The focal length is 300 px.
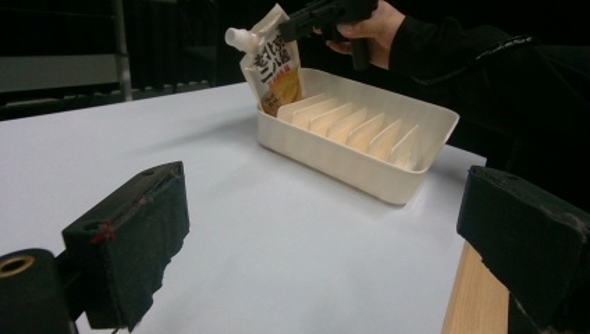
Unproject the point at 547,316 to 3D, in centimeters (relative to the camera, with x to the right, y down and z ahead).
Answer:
(5.4, 3.2, 6.4)

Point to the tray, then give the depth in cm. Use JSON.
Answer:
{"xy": [348, 157], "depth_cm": 33.6}

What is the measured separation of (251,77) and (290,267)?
228mm

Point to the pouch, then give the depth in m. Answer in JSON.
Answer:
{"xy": [273, 68], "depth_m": 0.383}

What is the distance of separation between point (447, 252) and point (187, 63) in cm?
278.0

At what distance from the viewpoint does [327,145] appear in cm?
34.5

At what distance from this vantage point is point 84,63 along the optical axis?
1597 mm

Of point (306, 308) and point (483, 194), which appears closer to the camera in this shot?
point (483, 194)

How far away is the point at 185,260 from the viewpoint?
22.7cm

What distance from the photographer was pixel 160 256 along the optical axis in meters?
0.074

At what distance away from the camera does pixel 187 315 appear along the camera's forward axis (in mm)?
190

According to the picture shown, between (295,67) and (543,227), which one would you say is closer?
(543,227)

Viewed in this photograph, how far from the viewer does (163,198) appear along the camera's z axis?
7.4cm

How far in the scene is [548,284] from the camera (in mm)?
64

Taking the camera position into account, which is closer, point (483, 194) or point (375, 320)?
point (483, 194)

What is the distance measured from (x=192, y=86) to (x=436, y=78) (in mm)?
2683

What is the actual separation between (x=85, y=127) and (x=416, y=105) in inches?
17.10

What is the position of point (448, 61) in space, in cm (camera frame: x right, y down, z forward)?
(18.8, -12.9, 36.8)

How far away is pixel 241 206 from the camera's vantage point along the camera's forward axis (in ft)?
0.967
